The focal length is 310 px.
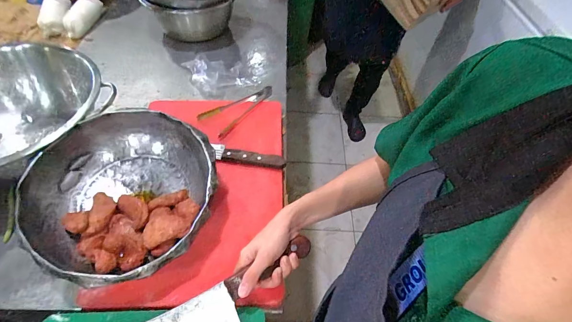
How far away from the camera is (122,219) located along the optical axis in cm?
51.8

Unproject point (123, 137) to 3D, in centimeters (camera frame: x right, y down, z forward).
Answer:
(-29.8, -4.3, 57.1)

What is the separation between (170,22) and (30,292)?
2.295 feet

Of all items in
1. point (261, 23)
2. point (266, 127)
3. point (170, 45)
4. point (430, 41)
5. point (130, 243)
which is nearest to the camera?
point (130, 243)

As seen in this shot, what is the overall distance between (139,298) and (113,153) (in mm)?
263

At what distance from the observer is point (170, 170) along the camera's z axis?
0.580 metres

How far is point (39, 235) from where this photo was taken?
0.453 meters

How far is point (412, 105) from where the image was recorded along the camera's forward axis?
2.100m

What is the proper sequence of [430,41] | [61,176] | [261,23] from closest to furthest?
[61,176] < [261,23] < [430,41]

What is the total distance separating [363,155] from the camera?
1.922 meters

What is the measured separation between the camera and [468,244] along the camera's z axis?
0.165 m

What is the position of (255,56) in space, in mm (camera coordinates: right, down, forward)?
(-92, -316, 944)

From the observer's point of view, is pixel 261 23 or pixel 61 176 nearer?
pixel 61 176

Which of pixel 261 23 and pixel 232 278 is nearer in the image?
pixel 232 278

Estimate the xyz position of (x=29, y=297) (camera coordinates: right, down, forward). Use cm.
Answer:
(-38.9, 20.7, 47.4)

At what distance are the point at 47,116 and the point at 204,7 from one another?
46.3cm

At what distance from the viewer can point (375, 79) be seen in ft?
5.699

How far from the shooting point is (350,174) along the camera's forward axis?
468mm

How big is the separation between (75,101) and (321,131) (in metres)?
1.563

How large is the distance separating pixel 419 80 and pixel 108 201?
6.699ft

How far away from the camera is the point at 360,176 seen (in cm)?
46.2

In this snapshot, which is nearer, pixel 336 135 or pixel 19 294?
pixel 19 294

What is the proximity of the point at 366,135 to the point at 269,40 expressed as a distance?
1.104 meters
